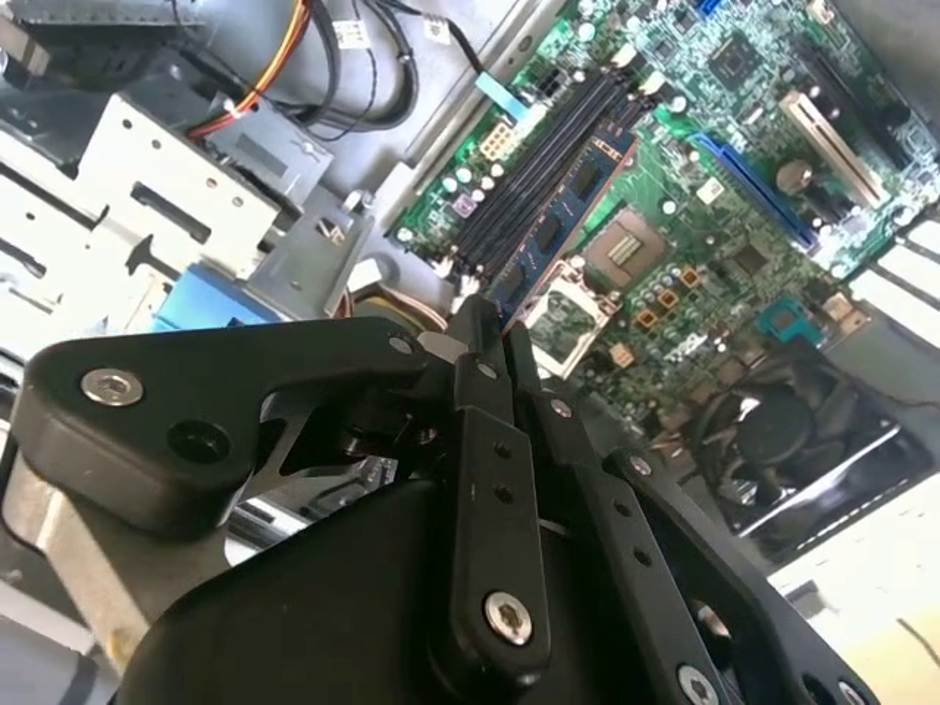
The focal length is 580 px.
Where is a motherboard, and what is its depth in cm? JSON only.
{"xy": [771, 162], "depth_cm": 33.5}
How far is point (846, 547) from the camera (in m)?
0.273
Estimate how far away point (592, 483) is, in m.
0.093
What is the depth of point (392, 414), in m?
0.106
